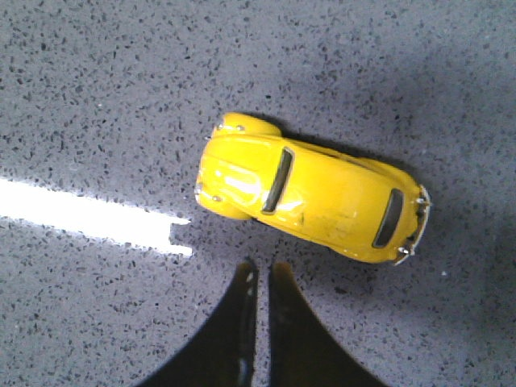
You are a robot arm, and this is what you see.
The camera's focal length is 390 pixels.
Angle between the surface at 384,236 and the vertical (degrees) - 54°
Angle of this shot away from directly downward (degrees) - 3°
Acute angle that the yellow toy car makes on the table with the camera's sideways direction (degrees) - 19°
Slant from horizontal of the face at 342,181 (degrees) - 12°
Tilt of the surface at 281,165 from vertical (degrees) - 52°
